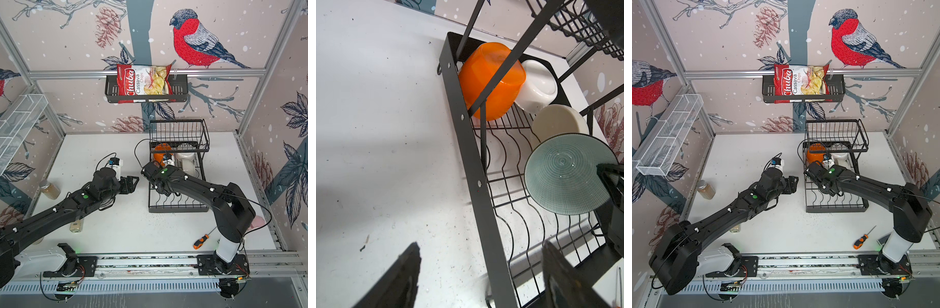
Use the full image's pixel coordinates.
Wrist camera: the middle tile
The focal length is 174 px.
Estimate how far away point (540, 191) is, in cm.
25.3
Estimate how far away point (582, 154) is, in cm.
22.8
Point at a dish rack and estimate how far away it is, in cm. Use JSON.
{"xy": [474, 170], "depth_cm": 23.7}
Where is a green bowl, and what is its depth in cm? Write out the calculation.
Position in the image: (564, 174)
Edges: (559, 214), (579, 133)
Size in pixels = √((579 − 559)² + (214 − 133)²) = 83 px
Real size ≈ 11.0 cm
Distance = focal length × real size / size in pixels = 174 × 11.0 / 83 = 23.1 cm
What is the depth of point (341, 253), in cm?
18.5
